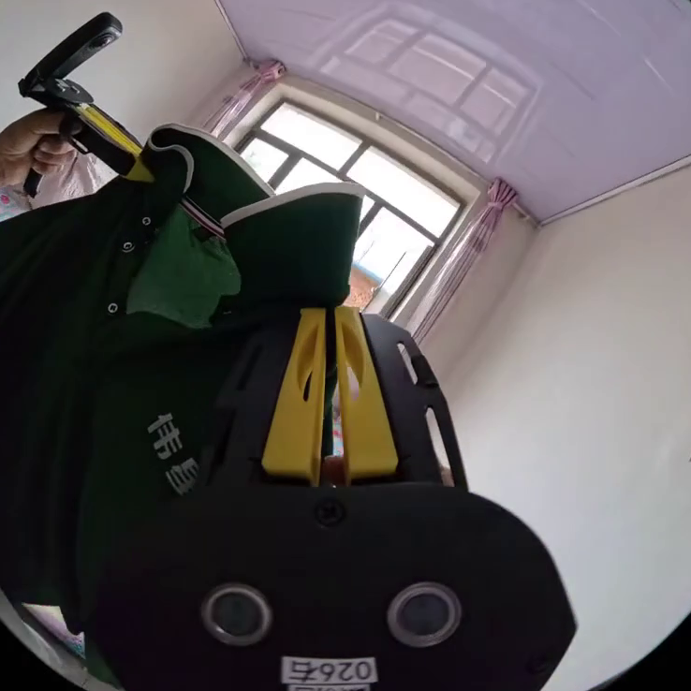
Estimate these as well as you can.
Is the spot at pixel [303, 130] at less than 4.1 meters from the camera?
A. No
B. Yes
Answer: B
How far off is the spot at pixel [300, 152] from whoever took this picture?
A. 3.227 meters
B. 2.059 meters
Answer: B
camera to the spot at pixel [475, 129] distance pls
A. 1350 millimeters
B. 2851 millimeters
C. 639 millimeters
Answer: A
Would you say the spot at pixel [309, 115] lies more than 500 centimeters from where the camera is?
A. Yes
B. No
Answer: B
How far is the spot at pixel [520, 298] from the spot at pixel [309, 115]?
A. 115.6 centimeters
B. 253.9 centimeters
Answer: B
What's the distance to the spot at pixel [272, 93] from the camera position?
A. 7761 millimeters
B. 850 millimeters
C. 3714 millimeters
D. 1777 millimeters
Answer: D
